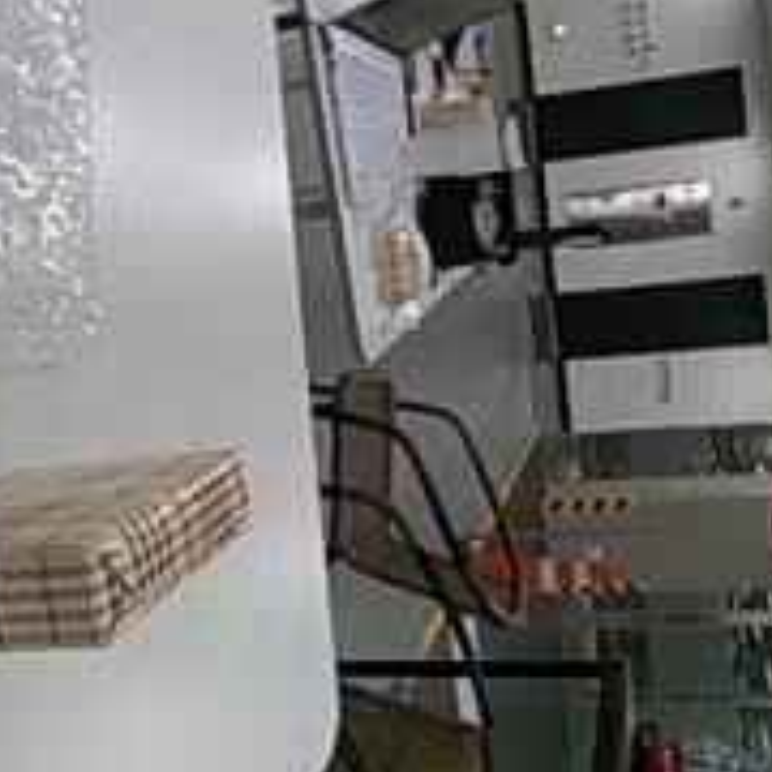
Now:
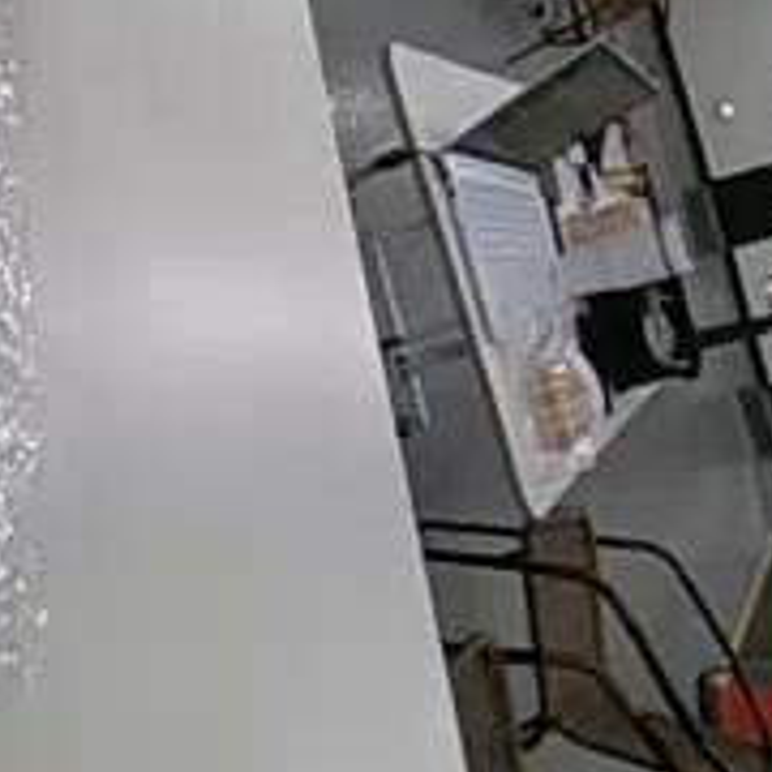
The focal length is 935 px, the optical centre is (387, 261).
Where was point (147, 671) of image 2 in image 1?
[131, 392]
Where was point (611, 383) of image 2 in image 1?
[439, 259]
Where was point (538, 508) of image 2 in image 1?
[371, 355]
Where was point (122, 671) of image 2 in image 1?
[117, 388]
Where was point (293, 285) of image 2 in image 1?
[236, 117]
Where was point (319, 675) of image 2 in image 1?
[235, 427]
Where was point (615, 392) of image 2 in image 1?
[440, 268]
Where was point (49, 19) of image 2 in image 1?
out of view
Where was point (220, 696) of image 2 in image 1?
[174, 424]
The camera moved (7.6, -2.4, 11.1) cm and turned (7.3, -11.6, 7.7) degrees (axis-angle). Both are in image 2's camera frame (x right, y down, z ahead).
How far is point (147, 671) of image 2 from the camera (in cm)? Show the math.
In image 1: (131, 392)
Lens distortion: small
Corrected for the turn = (131, 392) rotated by (-7.3, 11.6, -7.7) degrees = (349, 531)
Disparity in x = 349 − 147 = 202 px
Pixels from centre = 349 − 387 = -38 px
Depth = (focal length × move right − pixels from centre × move ahead) ÷ disparity = (935 × 7.6 − (-38) × 11.1) ÷ 202 = (7106 − (-421.8)) ÷ 202 = 7527.8 ÷ 202 = 37.3 cm
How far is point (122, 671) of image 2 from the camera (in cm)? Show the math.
In image 1: (117, 388)
Lens distortion: small
Corrected for the turn = (117, 388) rotated by (-7.3, 11.6, -7.7) degrees = (335, 528)
Disparity in x = 335 − 122 = 213 px
Pixels from centre = 335 − 387 = -52 px
Depth = (focal length × move right − pixels from centre × move ahead) ÷ disparity = (935 × 7.6 − (-52) × 11.1) ÷ 213 = (7106 − (-577.2)) ÷ 213 = 7683.2 ÷ 213 = 36.1 cm
